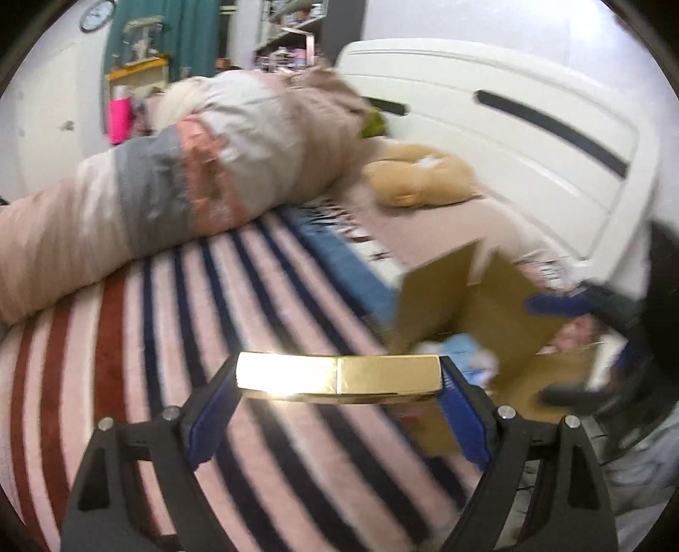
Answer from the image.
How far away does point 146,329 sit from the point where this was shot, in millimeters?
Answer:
I'd estimate 340 mm.
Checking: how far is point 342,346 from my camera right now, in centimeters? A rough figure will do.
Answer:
Point 342,346 sits about 37 cm away.
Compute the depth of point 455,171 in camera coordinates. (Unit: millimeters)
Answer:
It's about 576 mm away.
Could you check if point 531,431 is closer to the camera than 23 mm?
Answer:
Nope.
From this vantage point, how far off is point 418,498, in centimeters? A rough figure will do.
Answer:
Around 21 cm.
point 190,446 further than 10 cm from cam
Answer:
Nope.
